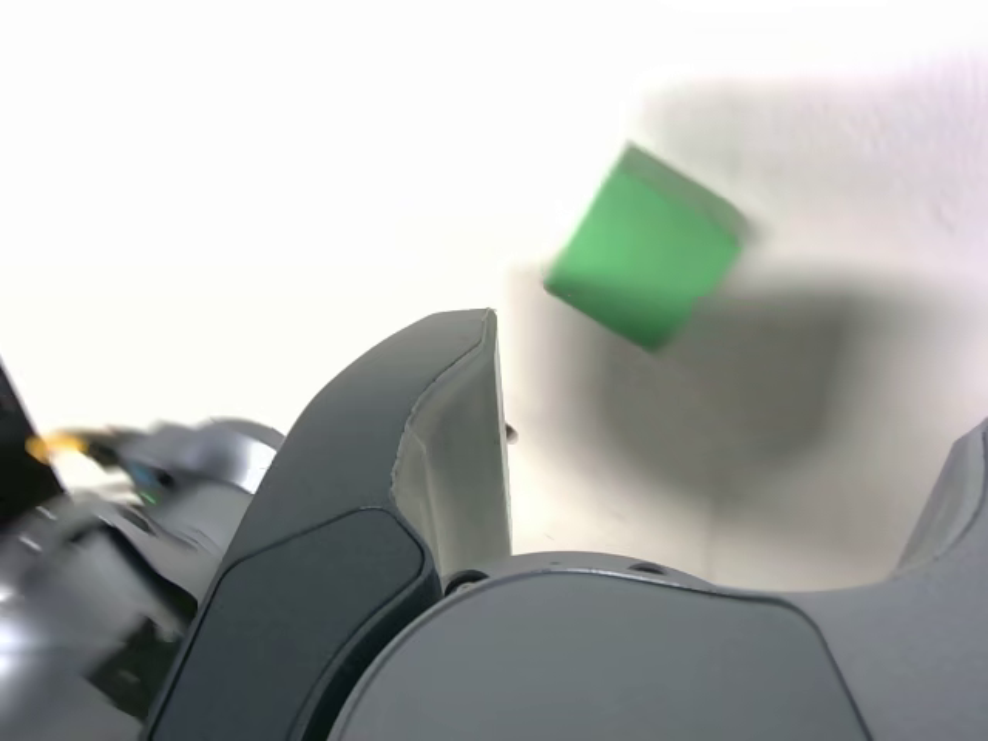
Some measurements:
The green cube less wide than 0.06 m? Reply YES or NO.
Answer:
YES
